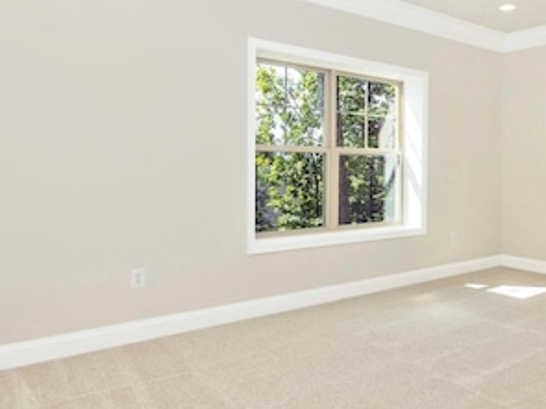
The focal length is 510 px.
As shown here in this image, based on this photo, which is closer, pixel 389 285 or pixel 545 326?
pixel 545 326

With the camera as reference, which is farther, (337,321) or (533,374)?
(337,321)

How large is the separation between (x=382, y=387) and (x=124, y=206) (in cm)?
200

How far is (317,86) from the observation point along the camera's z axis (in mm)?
4606

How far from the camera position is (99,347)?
351 centimetres

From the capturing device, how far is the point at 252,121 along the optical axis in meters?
3.98

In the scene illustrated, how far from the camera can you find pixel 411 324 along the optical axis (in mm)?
3705

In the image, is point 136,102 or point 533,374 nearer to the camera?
point 533,374

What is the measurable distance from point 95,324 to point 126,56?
1722 millimetres

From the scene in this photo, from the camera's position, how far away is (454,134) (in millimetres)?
5158

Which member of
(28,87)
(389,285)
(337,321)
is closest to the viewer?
(28,87)

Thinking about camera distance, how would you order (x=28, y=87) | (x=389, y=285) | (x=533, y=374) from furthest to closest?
1. (x=389, y=285)
2. (x=28, y=87)
3. (x=533, y=374)

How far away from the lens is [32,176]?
3.29m

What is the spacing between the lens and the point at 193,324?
150 inches

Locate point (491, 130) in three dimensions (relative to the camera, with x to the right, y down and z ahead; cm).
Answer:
(252, -85, 546)

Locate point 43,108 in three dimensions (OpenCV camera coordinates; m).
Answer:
(-1.30, -0.57, 3.29)

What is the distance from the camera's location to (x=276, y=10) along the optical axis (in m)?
4.01

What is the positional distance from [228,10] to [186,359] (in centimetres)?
244

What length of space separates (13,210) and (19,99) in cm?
64

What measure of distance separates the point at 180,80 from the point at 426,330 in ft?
8.12

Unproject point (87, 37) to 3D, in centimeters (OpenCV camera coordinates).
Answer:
(-110, -104, 339)

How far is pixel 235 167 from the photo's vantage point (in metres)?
3.94

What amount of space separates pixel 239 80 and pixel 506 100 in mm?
3336
